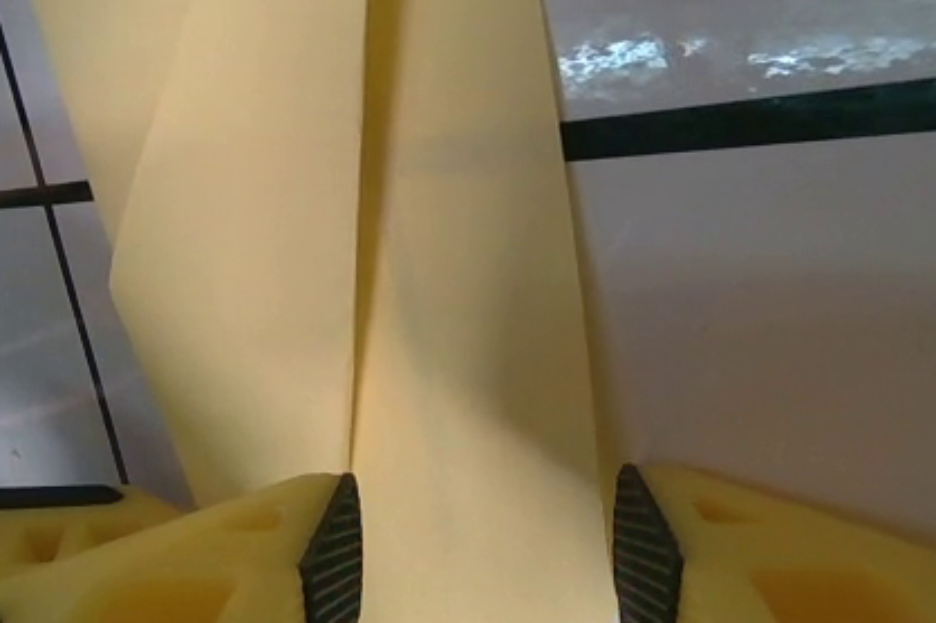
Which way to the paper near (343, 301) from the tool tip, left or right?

left

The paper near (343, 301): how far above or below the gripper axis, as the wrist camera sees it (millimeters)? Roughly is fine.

up 7

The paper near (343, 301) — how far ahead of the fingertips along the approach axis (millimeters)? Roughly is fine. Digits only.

29

